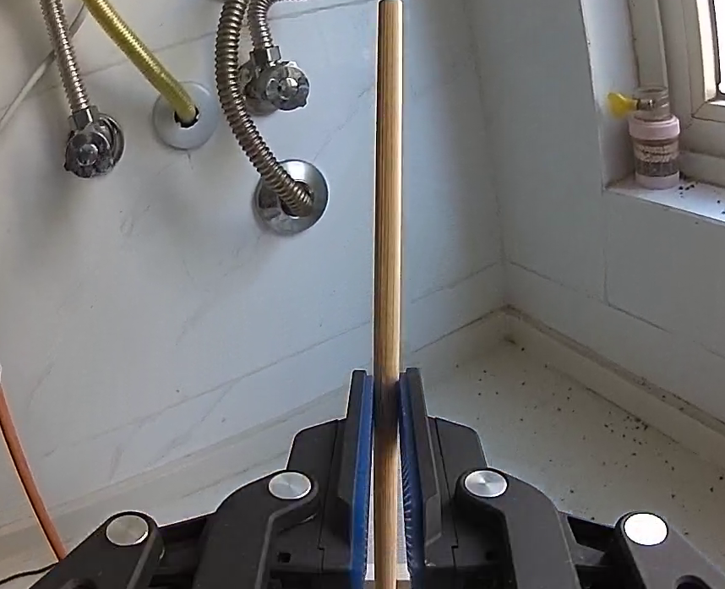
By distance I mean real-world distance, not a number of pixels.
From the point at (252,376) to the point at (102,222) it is 20.1 centimeters.
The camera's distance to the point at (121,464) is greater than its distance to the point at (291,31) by 7.0 centimeters.
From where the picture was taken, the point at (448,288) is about 55.1 centimeters away.
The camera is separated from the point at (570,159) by 41.8 centimeters.
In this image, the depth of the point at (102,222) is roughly 37.7 centimeters.
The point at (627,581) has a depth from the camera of 5.8 centimeters.
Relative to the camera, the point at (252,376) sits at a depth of 48.6 centimeters.
